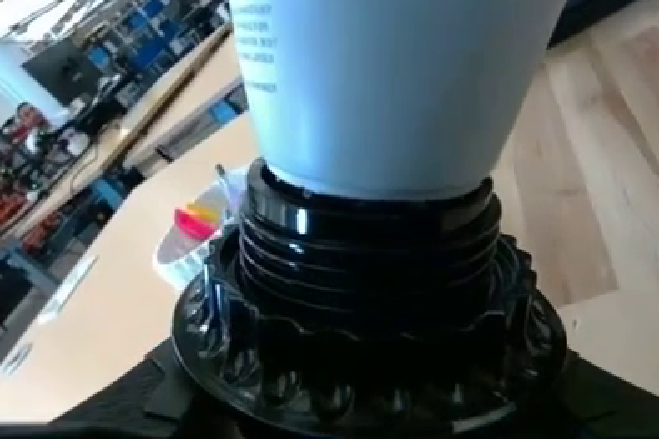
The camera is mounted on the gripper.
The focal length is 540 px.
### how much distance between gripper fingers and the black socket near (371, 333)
The fingertips are 4.3 cm from the black socket near (371, 333).

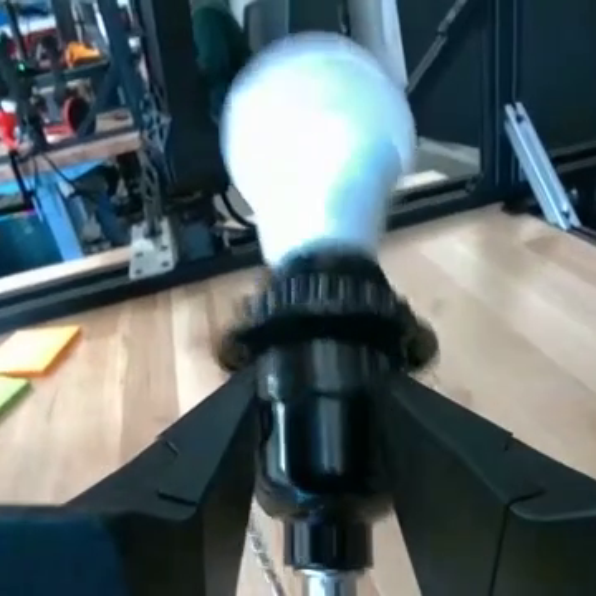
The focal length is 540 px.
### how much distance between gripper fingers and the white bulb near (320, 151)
The fingertips are 6.2 cm from the white bulb near (320, 151).

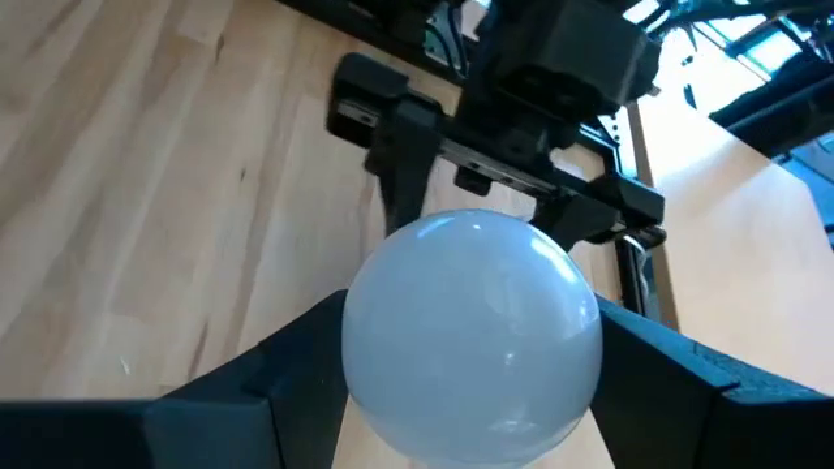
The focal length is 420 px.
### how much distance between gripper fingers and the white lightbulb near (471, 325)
The fingertips are 3.2 cm from the white lightbulb near (471, 325).

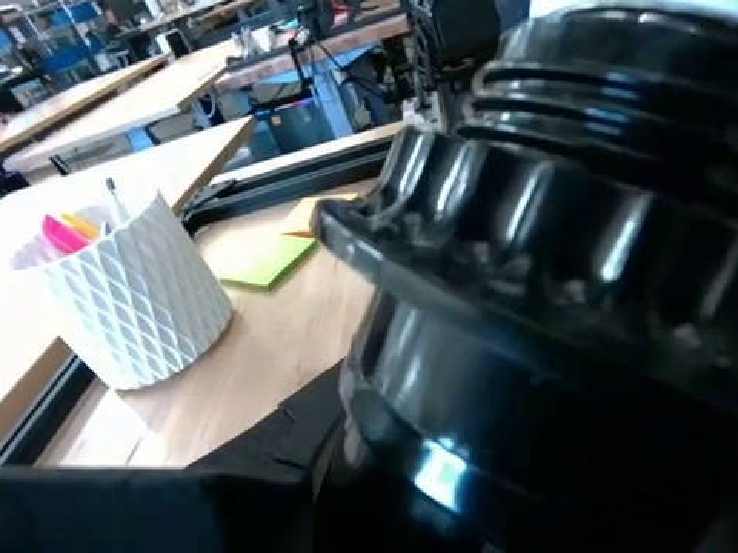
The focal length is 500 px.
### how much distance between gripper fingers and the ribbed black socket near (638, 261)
The fingertips are 5.8 cm from the ribbed black socket near (638, 261).

